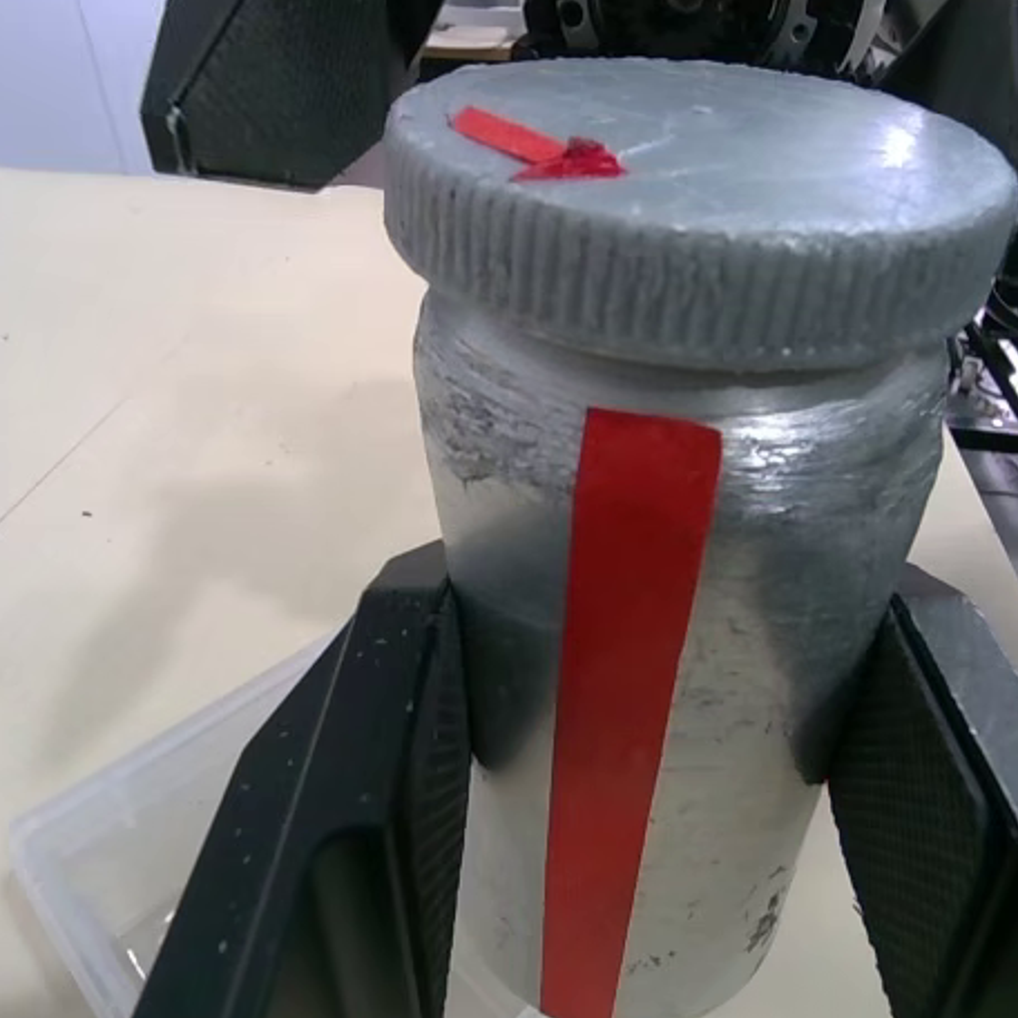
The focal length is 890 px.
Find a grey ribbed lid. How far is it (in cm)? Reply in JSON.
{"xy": [795, 222], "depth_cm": 5.5}
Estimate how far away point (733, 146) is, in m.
0.07
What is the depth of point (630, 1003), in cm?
9.7
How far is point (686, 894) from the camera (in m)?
0.09
